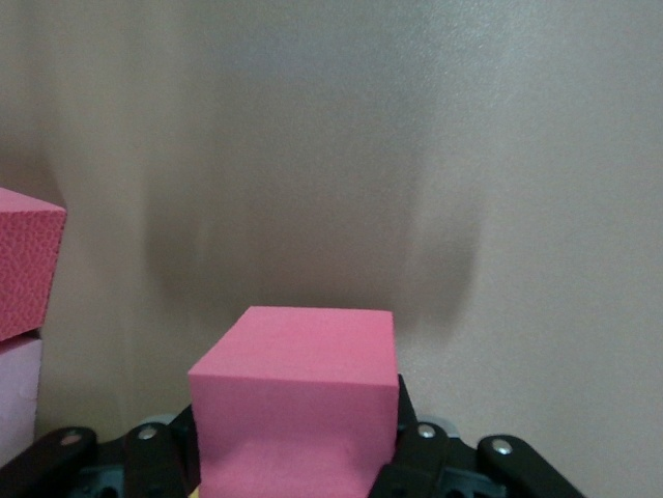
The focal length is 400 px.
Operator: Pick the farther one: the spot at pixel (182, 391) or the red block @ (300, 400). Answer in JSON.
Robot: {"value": "spot at pixel (182, 391)"}
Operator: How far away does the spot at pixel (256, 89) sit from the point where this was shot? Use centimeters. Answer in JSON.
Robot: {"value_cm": 17.1}
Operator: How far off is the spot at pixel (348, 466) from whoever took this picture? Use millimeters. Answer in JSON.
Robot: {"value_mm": 117}
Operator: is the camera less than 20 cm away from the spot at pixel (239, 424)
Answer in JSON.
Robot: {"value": true}
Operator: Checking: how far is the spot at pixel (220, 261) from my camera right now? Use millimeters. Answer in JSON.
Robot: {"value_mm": 182}
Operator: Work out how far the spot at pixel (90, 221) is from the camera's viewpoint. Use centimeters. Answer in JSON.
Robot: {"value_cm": 18.7}
